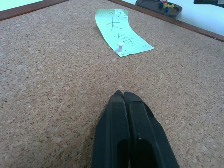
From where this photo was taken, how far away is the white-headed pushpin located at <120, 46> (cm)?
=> Roughly 14.7 cm.
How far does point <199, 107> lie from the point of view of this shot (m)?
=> 0.114 m from the camera.
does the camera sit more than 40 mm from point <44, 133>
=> Yes
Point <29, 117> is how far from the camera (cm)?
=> Close to 8.7 cm.
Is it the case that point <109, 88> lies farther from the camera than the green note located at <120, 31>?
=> No
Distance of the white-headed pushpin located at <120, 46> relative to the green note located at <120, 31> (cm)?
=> Approximately 4.1 cm.
